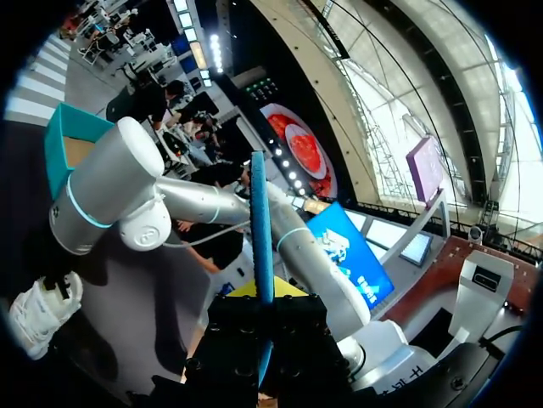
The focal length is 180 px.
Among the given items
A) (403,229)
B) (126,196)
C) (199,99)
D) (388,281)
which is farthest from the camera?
(199,99)

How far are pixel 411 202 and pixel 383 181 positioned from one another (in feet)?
4.055

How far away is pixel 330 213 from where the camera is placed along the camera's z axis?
153.0 cm

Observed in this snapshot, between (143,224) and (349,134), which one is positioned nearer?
(143,224)

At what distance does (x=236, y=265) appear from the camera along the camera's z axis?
3.747m

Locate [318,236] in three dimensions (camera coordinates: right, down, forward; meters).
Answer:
(0.417, 0.244, 1.488)

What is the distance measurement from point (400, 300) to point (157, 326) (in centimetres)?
251.8

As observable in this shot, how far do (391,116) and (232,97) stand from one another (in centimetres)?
497.5

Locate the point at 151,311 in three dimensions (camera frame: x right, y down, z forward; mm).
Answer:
(-389, 339, 421)

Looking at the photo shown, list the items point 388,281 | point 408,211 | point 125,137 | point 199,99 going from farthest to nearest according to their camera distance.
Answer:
1. point 199,99
2. point 408,211
3. point 388,281
4. point 125,137

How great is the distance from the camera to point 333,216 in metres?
1.519

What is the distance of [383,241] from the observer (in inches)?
111.18

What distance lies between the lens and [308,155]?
218.83 inches

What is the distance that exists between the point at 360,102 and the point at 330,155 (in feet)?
6.931

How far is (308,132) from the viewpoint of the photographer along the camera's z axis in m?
5.508

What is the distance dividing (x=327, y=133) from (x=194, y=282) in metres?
5.825

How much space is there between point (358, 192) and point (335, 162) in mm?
1286

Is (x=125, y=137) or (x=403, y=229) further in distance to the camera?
(x=403, y=229)

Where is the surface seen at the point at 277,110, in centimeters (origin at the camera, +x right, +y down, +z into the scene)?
(26.1, -320.1, 530.7)

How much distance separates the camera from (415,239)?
212.9 cm

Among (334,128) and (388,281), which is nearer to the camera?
(388,281)

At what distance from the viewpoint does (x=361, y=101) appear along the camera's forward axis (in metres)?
4.159

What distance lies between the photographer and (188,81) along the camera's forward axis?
15.442 feet
